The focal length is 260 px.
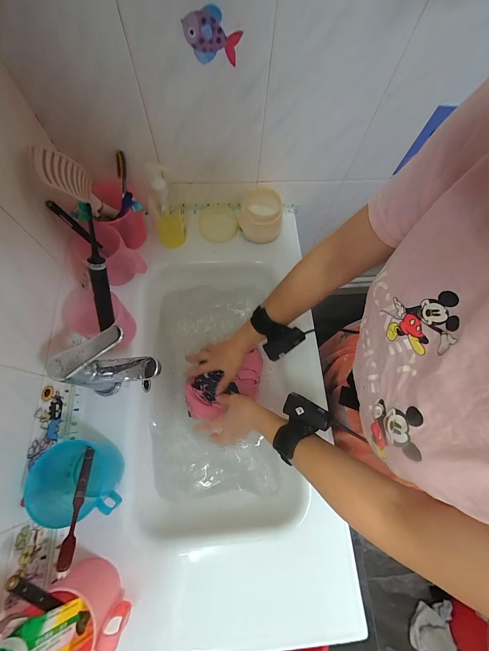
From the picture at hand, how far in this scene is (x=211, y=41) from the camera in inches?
14.06

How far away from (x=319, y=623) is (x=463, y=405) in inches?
17.42

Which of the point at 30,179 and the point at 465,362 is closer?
the point at 465,362

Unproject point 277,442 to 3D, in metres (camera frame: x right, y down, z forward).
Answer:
(0.048, 0.173, 0.388)

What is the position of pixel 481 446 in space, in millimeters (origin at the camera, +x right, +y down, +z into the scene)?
(157, 81, 175)

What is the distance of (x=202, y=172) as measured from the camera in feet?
1.758

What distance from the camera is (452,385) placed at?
0.200m

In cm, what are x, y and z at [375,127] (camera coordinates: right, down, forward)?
(24.2, -36.5, 48.6)

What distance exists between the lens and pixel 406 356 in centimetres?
24.3

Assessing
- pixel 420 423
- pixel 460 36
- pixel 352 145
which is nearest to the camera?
pixel 420 423

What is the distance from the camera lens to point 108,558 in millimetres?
403

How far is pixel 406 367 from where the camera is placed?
0.798ft

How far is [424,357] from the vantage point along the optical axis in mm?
228

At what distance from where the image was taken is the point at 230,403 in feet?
1.534

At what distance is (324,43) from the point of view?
0.380m

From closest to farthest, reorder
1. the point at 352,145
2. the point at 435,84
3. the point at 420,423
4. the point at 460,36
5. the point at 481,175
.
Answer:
1. the point at 481,175
2. the point at 420,423
3. the point at 460,36
4. the point at 435,84
5. the point at 352,145

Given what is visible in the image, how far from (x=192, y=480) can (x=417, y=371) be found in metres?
0.446

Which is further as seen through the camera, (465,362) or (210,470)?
(210,470)

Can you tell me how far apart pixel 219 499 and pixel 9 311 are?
458mm

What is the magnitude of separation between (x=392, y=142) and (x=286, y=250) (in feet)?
0.985

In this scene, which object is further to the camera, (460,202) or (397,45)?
(397,45)

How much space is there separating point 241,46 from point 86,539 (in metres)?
0.766

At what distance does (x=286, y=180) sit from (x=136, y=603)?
78.3 centimetres
